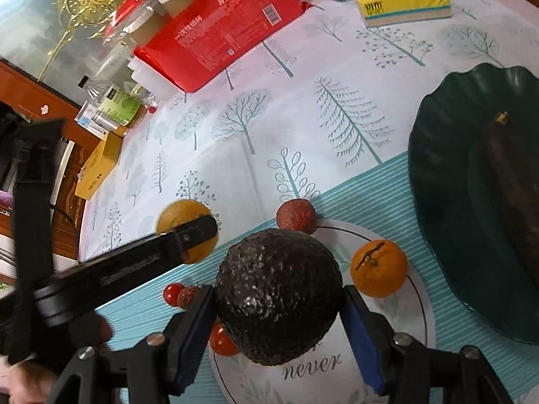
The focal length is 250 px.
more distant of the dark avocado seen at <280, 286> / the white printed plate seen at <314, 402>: the white printed plate
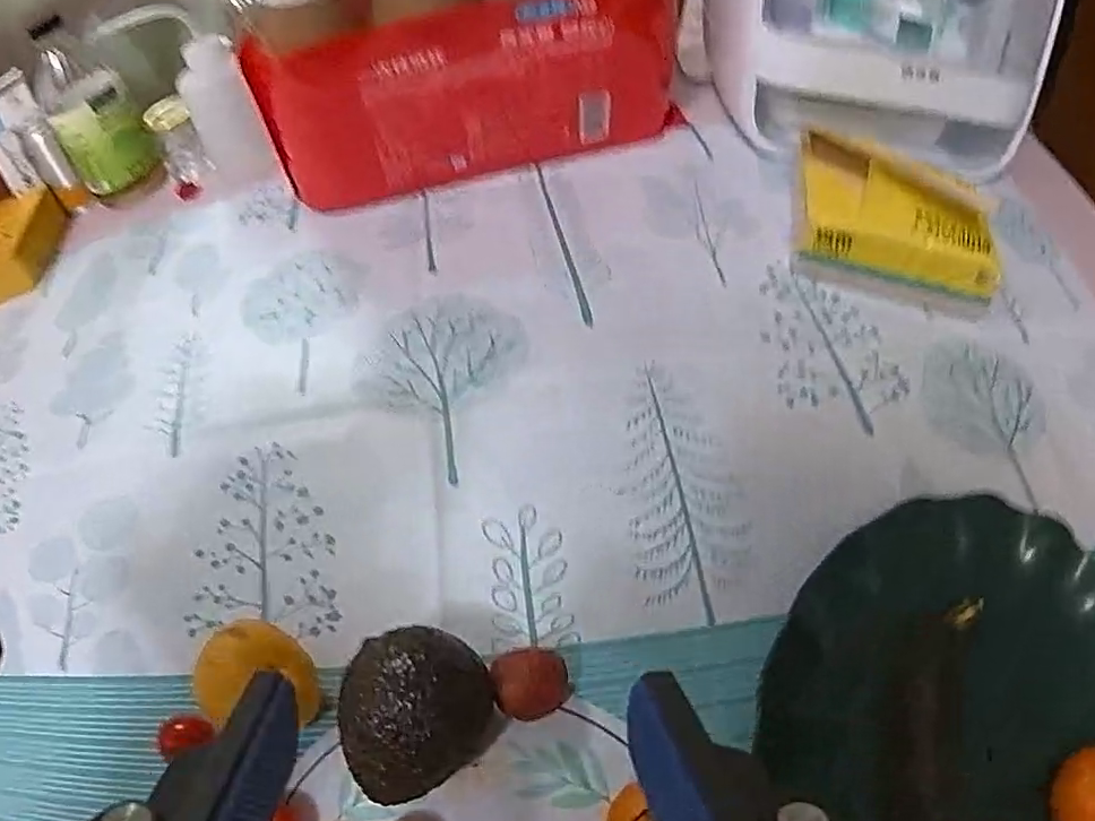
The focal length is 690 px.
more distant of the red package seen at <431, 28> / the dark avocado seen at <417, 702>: the red package
